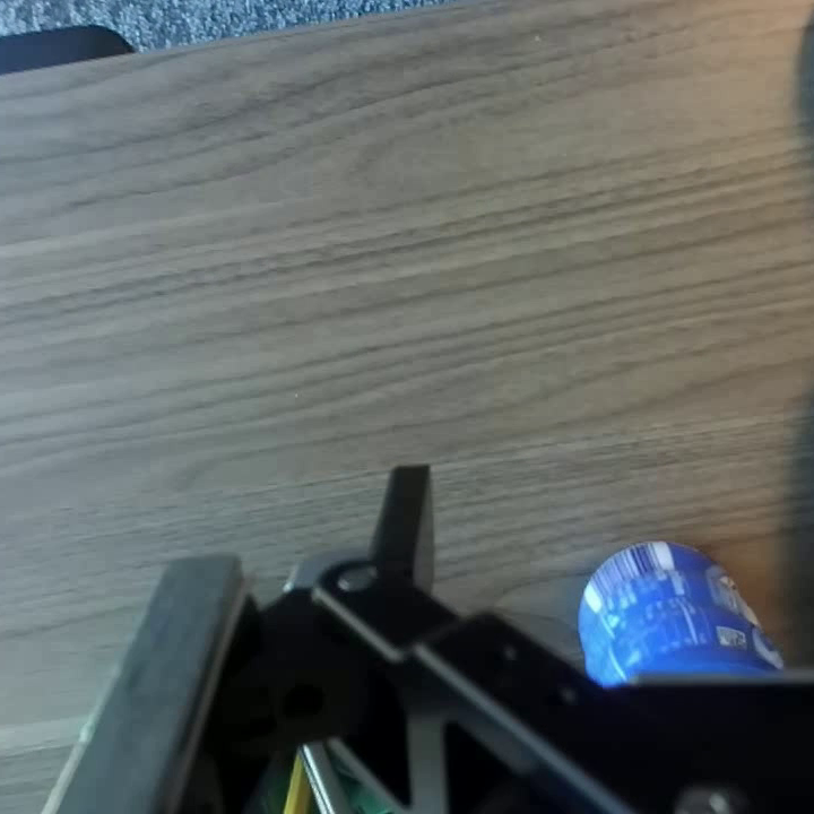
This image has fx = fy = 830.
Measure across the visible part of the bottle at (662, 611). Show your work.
True span ≈ 5.6 cm
Edges: (578, 617), (748, 606)
Span in the image = √((748 - 578)² + (617 - 606)²) = 170 px
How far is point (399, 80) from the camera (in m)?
0.255
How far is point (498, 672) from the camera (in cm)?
8.7
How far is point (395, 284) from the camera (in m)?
0.270
